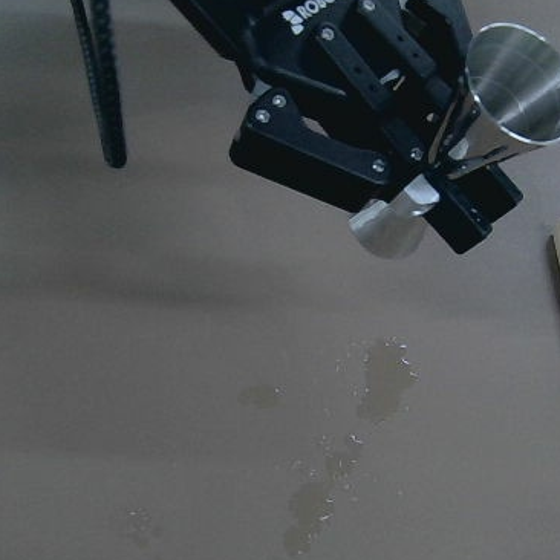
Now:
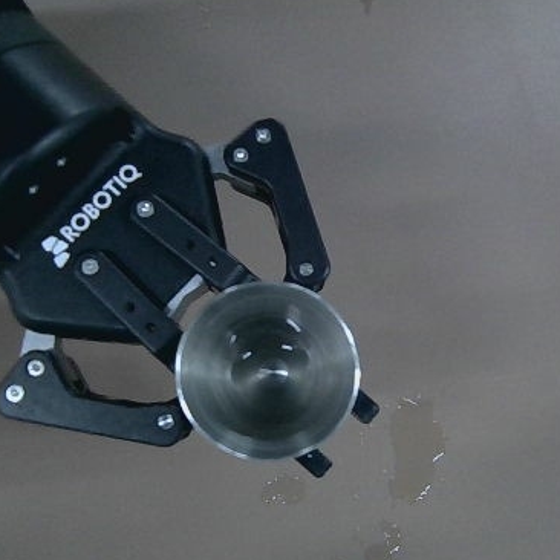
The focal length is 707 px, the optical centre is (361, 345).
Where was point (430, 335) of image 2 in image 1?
[412, 293]
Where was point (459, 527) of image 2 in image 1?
[418, 449]
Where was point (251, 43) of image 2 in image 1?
hidden
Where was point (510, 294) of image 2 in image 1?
[487, 272]
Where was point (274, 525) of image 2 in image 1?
[247, 423]
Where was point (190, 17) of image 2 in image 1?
hidden
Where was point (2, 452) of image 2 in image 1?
[9, 328]
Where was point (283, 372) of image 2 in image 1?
moved
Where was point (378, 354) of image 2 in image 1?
[363, 301]
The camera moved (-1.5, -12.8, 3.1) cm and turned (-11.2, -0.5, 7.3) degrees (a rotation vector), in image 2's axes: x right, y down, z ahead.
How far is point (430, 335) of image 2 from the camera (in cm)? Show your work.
In image 1: (412, 293)
Lens distortion: small
Corrected for the turn = (412, 293) rotated by (11.2, 0.5, -7.3) degrees = (404, 144)
Disparity in y = 144 - 335 = -191 px
Pixels from centre = 144 - 345 = -201 px
Depth = (focal length · move down - pixels from centre · move ahead) / disparity = (707 · (-12.8) - (-201) · 3.1) / (-191) = (-9049.6 - (-623.1)) / (-191) = -8426.5 / (-191) = 44.1 cm
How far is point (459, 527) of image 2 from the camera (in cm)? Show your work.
In image 1: (418, 449)
Lens distortion: small
Corrected for the turn = (418, 449) rotated by (11.2, 0.5, -7.3) degrees = (428, 302)
Disparity in y = 302 - 527 = -225 px
Pixels from centre = 302 - 345 = -43 px
Depth = (focal length · move down - pixels from centre · move ahead) / disparity = (707 · (-12.8) - (-43) · 3.1) / (-225) = (-9049.6 - (-133.3)) / (-225) = -8916.3 / (-225) = 39.6 cm
